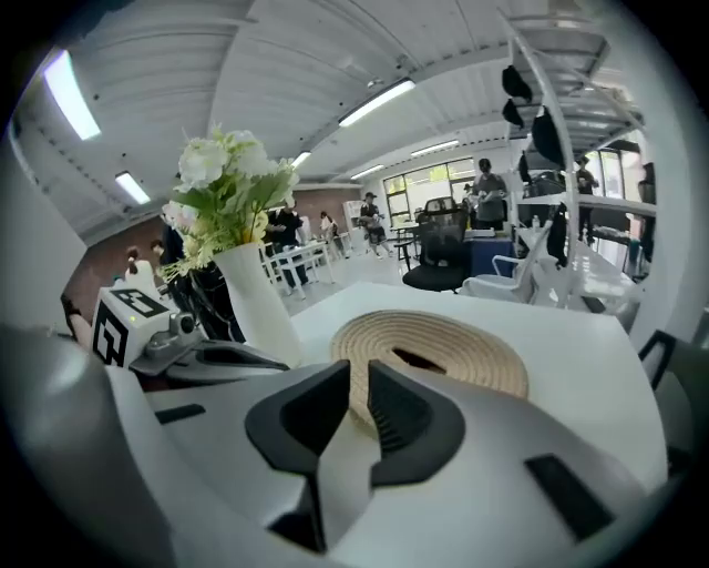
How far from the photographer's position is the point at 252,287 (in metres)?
0.23

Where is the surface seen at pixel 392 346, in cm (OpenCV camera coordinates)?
(3.9, 7.9, 18.5)

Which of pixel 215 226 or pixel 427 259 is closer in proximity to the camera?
pixel 215 226

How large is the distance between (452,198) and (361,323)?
1712mm

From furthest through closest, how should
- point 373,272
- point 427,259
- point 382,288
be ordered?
1. point 373,272
2. point 427,259
3. point 382,288

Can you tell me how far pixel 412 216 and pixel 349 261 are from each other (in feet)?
9.26

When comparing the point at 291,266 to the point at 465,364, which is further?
the point at 291,266

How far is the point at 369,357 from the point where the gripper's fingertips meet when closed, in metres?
0.08

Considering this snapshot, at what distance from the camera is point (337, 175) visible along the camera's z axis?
4.93 metres

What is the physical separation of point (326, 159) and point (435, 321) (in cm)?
503.6

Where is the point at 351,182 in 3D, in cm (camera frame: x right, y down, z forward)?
(-28.1, -342.5, 544.3)

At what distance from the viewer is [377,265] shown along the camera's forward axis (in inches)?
148.24

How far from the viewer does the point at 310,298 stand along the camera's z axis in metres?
2.72

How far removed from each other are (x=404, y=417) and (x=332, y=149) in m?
4.65

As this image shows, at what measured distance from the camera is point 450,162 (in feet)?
14.08

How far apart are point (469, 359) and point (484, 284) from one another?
2.935 feet

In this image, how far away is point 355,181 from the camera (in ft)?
17.78

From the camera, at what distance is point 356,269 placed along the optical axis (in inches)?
150.30

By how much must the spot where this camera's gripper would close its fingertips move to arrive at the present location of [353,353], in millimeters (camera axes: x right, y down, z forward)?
(0, 33, 76)

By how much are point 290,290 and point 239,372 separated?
136.59 inches

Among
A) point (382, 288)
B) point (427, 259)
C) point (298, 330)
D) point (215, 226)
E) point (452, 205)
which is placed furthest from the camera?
point (427, 259)

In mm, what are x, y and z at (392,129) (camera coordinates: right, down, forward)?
(709, -3212, 2833)

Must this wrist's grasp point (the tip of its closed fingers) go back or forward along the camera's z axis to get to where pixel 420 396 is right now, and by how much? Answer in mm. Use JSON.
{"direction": "back", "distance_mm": 43}

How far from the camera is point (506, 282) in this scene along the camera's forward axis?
39.52 inches

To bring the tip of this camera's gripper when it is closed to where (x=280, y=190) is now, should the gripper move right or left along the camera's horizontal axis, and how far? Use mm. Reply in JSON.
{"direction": "left", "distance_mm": 100}

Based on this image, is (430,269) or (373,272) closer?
(430,269)

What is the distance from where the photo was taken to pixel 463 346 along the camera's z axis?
0.16 metres
